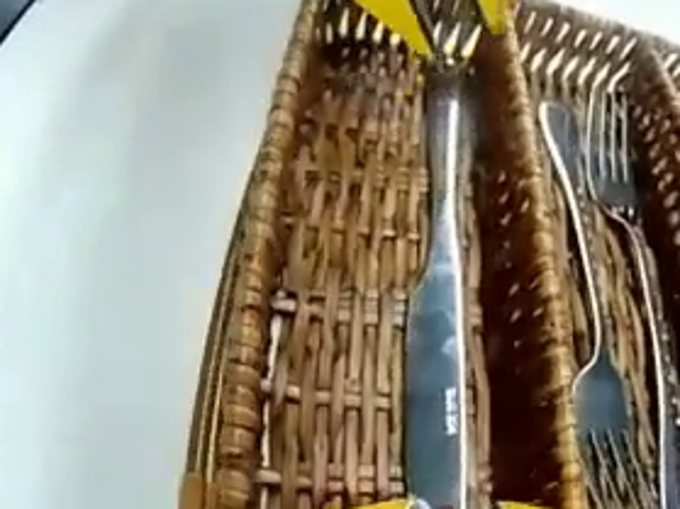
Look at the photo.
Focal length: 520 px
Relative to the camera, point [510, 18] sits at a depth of 216 millimeters.
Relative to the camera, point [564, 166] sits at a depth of 213 millimeters.
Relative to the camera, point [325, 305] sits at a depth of 176 millimeters.
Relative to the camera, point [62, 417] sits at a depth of 153 millimeters.
